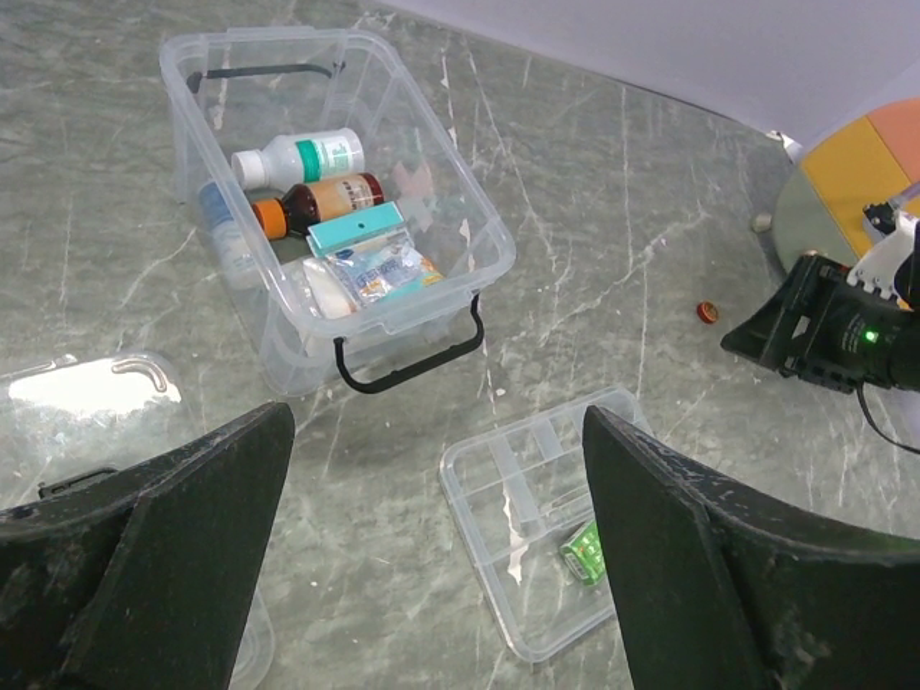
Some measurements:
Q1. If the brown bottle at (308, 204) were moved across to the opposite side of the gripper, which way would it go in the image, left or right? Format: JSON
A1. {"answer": "right"}

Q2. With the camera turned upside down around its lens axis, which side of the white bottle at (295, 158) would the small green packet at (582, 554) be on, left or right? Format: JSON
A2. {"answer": "left"}

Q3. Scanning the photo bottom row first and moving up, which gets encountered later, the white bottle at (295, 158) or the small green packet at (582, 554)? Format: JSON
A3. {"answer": "the white bottle"}

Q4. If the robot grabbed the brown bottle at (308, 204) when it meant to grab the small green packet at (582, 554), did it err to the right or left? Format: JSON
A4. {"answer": "left"}

